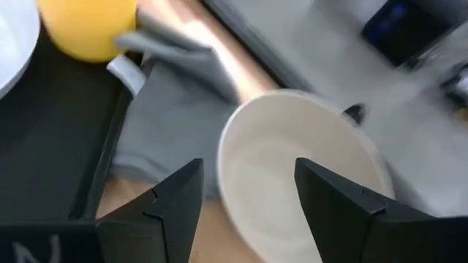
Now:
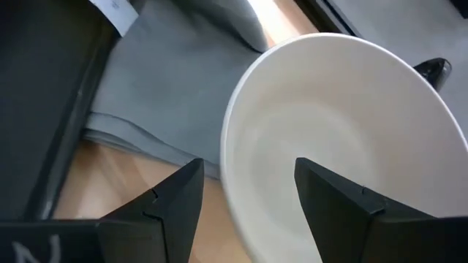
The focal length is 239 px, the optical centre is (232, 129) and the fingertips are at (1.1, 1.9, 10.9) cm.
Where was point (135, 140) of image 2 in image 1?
[149, 170]
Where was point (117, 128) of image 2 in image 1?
[135, 161]
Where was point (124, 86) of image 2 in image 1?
[139, 132]
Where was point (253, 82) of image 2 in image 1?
[235, 125]
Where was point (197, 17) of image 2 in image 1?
[188, 80]
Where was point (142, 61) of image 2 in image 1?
[151, 113]
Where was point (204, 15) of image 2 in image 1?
[193, 79]
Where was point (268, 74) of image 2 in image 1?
[243, 120]
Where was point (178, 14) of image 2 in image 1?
[174, 79]
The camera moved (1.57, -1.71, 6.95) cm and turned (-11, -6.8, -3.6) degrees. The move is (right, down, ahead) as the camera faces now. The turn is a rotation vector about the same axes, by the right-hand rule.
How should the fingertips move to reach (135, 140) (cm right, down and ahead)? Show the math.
In image 1: (149, 170)
Lens distortion: small
Without the rotation = (149, 170) rotated by (11, 6.8, 3.6) degrees = (180, 119)
Shift in x = 180 - 135 = 45 px
Pixels from centre = 180 - 232 = -52 px
Depth = (focal length · move right - pixels from centre · move ahead) / shift = (239 · 1.57 - (-52) · 6.95) / 45 = (375.23 - (-361.4)) / 45 = 736.63 / 45 = 16.4 cm
Right of the camera = (x - centre x) · depth / focal length = (135 - 232) · 16.4 / 239 = -6.7 cm
Down from the camera = (y - centre y) · depth / focal length = (140 - 129) · 16.4 / 239 = 0.8 cm
Offset = (right, down, depth) - fingertips = (-6.7, 0.8, 16.4) - (1.1, 1.9, 10.9) = (-7.8, -1.1, 5.5) cm
Would closing now pinch that exact spot? no
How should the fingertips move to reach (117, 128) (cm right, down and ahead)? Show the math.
In image 1: (135, 161)
Lens distortion: small
Without the rotation = (135, 161) rotated by (11, 6.8, 3.6) degrees = (167, 110)
Shift in x = 167 - 117 = 50 px
Pixels from centre = 167 - 232 = -65 px
Depth = (focal length · move right - pixels from centre · move ahead) / shift = (239 · 1.57 - (-65) · 6.95) / 50 = (375.23 - (-451.75)) / 50 = 826.98 / 50 = 16.5 cm
Right of the camera = (x - centre x) · depth / focal length = (117 - 232) · 16.5 / 239 = -7.9 cm
Down from the camera = (y - centre y) · depth / focal length = (128 - 129) · 16.5 / 239 = -0.1 cm
Offset = (right, down, depth) - fingertips = (-7.9, -0.1, 16.5) - (1.1, 1.9, 10.9) = (-9.0, -2.0, 5.6) cm
Would closing now pinch that exact spot? no
